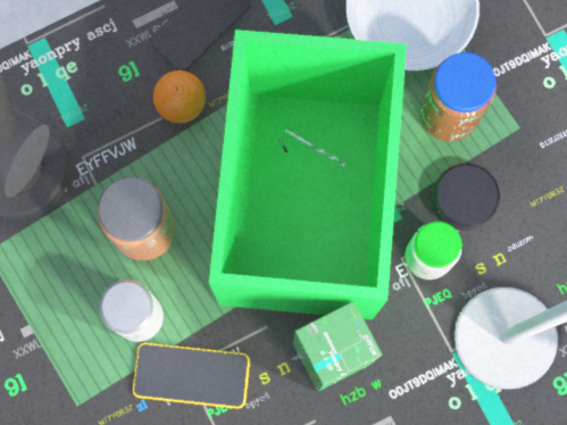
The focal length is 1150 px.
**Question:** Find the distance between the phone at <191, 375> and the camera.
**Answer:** That's 1.48 m.

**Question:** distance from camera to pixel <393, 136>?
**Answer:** Approximately 1.33 m.

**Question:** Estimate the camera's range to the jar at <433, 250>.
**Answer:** About 1.42 m.

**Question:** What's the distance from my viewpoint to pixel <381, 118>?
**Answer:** 1.50 m from the camera.

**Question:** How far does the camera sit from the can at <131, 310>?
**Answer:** The can at <131, 310> sits about 1.39 m away.

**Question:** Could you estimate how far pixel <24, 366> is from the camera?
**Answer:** 1.49 m.

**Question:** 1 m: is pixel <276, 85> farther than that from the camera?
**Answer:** Yes

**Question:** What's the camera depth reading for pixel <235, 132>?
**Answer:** It's 1.33 m away.

